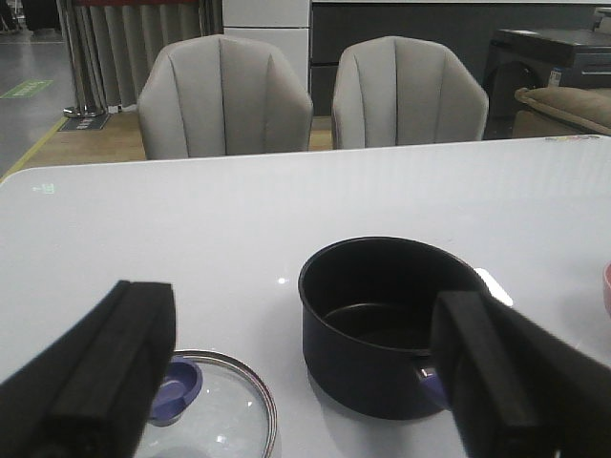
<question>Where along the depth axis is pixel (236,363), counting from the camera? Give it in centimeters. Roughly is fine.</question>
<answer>44</answer>
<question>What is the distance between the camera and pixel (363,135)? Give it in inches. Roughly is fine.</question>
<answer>56</answer>
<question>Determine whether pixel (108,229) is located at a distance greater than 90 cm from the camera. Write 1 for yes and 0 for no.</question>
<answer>0</answer>
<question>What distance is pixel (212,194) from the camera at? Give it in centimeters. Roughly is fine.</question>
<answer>79</answer>
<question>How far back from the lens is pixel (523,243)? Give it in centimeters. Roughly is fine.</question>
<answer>66</answer>
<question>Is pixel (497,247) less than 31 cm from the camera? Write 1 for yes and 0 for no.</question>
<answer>0</answer>
